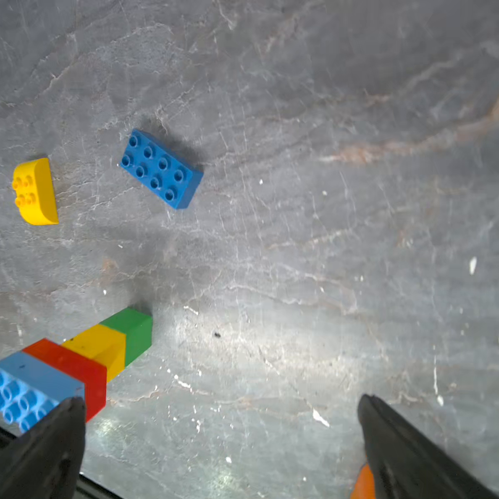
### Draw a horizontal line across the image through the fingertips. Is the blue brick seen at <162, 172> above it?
Yes.

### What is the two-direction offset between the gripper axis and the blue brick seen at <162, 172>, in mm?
Shift 50 millimeters to the left and 40 millimeters up.

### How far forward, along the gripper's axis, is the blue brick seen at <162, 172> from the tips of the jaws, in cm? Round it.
16 centimeters in the pointing direction.

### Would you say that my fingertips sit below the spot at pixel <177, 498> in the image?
No.

